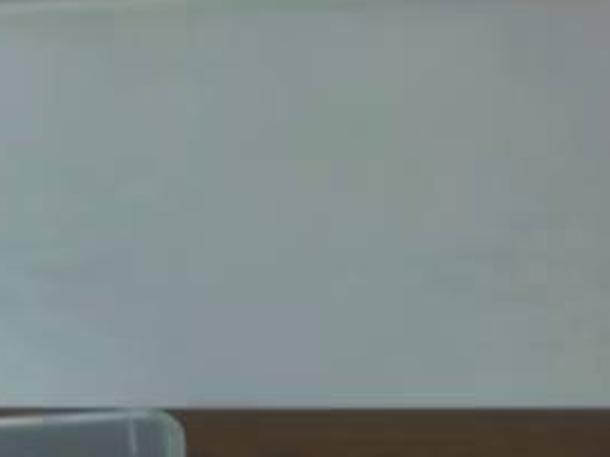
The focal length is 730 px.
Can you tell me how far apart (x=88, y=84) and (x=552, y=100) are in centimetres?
33.5

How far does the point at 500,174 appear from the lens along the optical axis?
22.96 inches

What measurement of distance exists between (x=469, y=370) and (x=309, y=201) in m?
0.210

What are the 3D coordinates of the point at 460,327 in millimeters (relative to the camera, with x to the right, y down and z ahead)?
(126, 83, 634)

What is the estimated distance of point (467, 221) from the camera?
0.596 metres

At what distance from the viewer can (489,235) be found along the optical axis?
603 mm

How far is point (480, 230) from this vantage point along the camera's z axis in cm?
60.1

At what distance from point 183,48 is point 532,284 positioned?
0.334 metres

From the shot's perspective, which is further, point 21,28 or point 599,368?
point 599,368

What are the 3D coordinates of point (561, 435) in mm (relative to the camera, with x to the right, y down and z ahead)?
(209, 173, 638)

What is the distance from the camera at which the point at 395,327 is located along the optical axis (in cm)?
62.9

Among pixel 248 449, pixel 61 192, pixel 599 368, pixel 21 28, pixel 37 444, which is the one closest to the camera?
pixel 37 444

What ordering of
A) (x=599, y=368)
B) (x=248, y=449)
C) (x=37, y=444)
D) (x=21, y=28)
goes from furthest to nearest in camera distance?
(x=599, y=368) → (x=248, y=449) → (x=21, y=28) → (x=37, y=444)

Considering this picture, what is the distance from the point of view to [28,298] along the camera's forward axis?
594 millimetres

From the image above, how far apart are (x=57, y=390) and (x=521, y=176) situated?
16.85 inches

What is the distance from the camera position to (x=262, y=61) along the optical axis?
1.752 ft

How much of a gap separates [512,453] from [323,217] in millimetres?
247

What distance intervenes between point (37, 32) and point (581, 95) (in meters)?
0.393

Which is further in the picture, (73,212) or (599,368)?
(599,368)

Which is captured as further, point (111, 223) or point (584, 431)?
point (584, 431)

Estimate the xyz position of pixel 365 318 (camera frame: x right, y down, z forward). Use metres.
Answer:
(0.048, 0.076, 0.623)

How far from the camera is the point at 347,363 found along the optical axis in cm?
64.1

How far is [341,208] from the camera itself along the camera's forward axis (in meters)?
0.583
